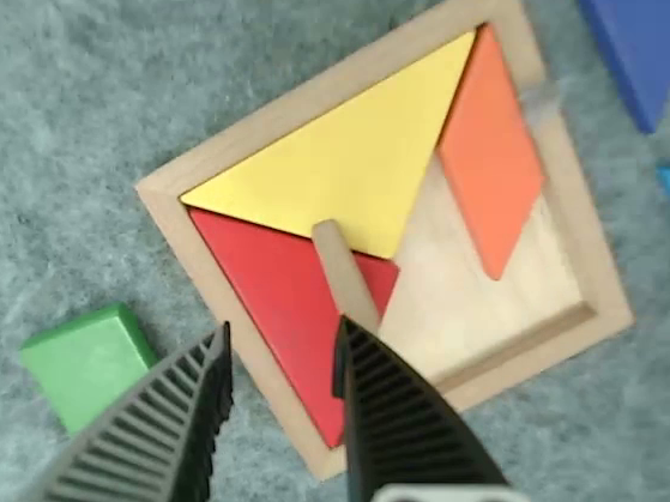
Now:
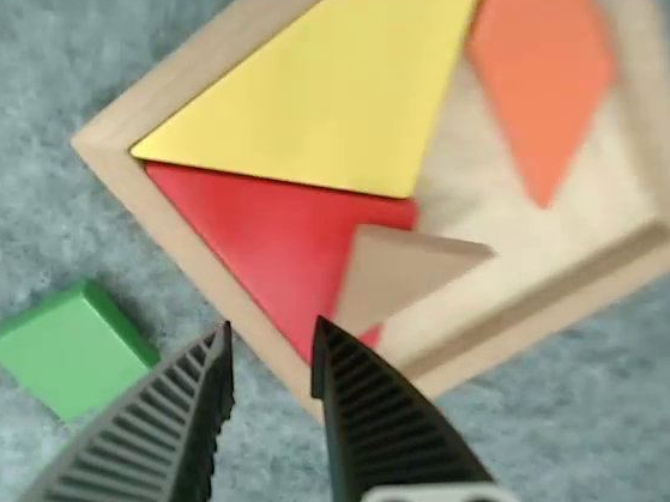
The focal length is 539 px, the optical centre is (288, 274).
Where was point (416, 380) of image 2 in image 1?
hidden
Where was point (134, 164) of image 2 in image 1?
[181, 209]
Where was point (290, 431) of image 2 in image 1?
[272, 469]
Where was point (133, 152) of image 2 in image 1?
[182, 199]
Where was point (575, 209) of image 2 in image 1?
[521, 286]
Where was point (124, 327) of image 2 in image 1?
[141, 348]
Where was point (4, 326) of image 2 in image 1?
[36, 338]
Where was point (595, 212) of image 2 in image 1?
[536, 290]
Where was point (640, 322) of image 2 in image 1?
[576, 391]
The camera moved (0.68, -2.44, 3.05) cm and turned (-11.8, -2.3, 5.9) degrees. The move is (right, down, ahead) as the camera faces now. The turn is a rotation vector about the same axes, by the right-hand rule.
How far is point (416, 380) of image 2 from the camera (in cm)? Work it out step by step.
Same point in image 1: hidden, so can't triangulate
Depth ≈ 17.0 cm
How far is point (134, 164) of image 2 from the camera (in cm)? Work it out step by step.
Same point in image 1: (181, 209)
Lens distortion: small
With the camera's turn undone = (181, 209) rotated by (11.8, 2.3, -5.9) degrees = (187, 104)
Disparity in y = 104 - 164 = -60 px
Pixels from centre = 104 - 274 = -170 px
Depth = (focal length · move down - pixels from centre · move ahead) / disparity = (539 · (-2.44) - (-170) · 3.05) / (-60) = (-1315.16 - (-518.5)) / (-60) = -796.66 / (-60) = 13.3 cm
